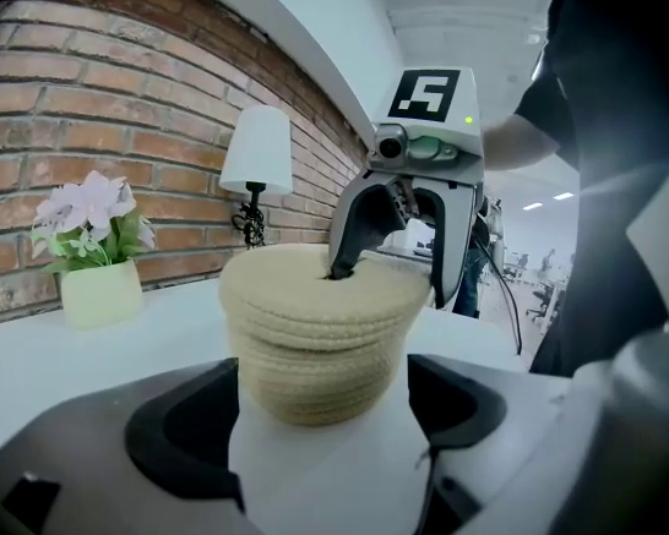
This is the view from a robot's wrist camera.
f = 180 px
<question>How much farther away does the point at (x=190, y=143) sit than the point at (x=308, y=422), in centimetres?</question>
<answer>The gap is 16.8 cm.</answer>
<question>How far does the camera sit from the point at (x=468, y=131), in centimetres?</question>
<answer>9.6 cm or so.</answer>
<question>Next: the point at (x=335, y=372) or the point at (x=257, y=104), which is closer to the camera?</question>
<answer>The point at (x=335, y=372) sits closer.</answer>
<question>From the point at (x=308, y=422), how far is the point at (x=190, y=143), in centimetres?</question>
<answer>They're about 49.4 cm apart.</answer>
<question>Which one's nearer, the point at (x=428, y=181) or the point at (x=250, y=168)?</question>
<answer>The point at (x=428, y=181).</answer>
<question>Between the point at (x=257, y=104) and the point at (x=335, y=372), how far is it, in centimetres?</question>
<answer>Looks like 62.2 cm.</answer>
